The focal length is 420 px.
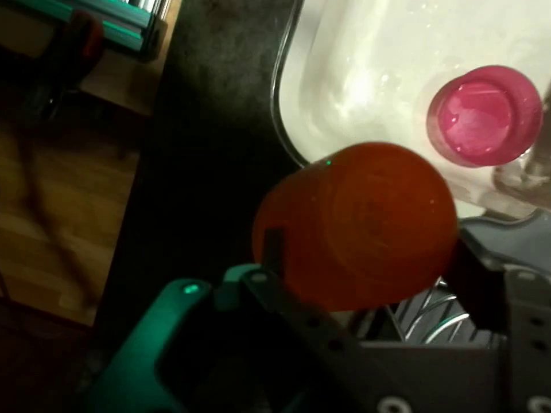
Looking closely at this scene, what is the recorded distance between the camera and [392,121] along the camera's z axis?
54.6cm

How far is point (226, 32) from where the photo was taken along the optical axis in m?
0.337

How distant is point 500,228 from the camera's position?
1.072 ft

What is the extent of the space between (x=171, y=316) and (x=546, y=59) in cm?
60.1

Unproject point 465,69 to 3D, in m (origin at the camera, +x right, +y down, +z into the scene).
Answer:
(0.244, -0.176, 0.534)

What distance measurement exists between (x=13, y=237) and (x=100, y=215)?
293 millimetres

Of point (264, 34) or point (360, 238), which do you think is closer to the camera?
point (360, 238)

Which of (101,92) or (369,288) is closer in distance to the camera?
(369,288)

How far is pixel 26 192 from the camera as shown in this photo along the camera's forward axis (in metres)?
1.321

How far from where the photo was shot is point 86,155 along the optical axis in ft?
4.222

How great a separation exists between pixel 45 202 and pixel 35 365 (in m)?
0.485

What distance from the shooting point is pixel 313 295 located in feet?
0.495

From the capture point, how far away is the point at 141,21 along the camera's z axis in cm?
39.0

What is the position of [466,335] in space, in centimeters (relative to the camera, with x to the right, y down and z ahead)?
(15.4, 10.5, 33.6)

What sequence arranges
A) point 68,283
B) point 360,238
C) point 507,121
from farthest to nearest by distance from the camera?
point 68,283 > point 507,121 > point 360,238

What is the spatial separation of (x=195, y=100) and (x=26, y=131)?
1.169m

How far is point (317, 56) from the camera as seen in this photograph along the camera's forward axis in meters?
0.503

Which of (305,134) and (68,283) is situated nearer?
(305,134)

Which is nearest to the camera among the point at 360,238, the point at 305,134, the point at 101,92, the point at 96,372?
the point at 360,238

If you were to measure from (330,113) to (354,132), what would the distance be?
1.59 inches

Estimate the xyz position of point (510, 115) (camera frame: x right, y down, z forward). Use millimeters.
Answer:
(303, -118, 536)

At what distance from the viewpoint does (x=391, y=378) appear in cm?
7.5

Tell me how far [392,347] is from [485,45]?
54.9 cm
